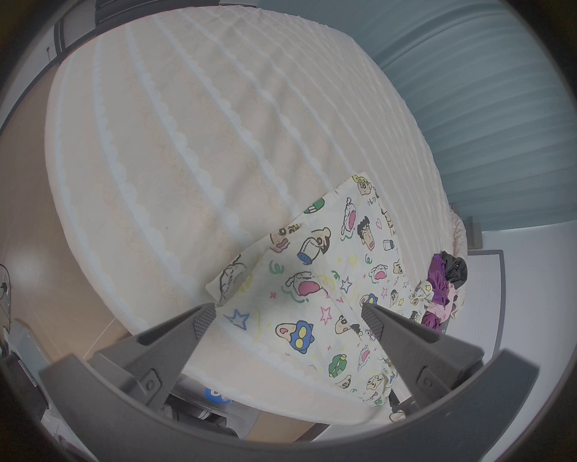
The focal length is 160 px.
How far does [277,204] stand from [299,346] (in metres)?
0.183

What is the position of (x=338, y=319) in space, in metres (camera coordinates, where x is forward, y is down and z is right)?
(0.217, 0.138, 0.080)

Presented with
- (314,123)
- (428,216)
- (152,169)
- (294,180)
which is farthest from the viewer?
(428,216)

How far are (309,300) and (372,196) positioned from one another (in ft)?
0.740

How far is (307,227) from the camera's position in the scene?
8.21 inches

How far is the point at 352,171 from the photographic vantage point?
0.895 feet

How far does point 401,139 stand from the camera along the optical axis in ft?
1.485

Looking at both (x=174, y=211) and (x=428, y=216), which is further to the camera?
(x=428, y=216)

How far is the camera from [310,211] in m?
0.215

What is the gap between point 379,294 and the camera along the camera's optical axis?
0.271 metres

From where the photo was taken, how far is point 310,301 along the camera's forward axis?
19.4 cm

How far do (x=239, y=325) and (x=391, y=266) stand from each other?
31.5 cm

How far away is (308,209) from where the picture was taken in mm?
214

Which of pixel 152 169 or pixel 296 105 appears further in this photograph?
pixel 296 105

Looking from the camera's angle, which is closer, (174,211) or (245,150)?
(174,211)

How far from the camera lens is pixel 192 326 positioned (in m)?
0.068

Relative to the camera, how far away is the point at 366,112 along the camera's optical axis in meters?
0.346

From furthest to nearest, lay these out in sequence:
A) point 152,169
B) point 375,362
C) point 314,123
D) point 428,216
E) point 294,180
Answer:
point 428,216, point 375,362, point 314,123, point 294,180, point 152,169

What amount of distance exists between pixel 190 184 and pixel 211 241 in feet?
0.217

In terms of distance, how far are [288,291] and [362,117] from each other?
0.445m

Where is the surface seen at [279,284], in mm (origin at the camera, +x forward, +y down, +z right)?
(176, 62, -9)

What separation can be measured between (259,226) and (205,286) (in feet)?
0.292

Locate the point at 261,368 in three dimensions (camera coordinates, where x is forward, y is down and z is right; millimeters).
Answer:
(158, 175, -33)
